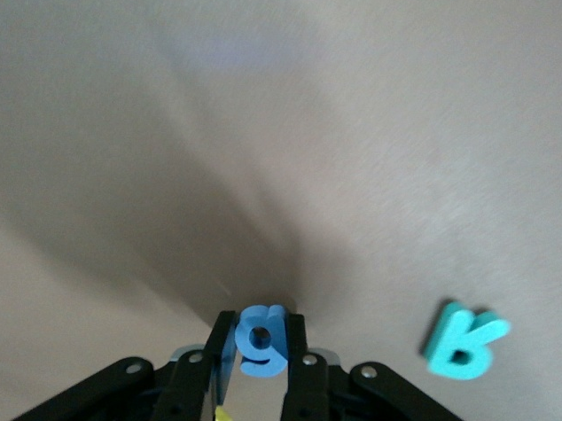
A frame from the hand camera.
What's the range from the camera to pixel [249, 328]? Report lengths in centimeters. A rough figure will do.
15 centimeters
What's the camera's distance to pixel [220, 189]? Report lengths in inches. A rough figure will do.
6 inches
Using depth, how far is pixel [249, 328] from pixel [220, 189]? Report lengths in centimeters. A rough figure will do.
6 centimeters
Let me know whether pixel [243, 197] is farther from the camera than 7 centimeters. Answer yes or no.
yes
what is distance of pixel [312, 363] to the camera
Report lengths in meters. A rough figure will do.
0.11 meters
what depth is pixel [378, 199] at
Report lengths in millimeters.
144 millimeters
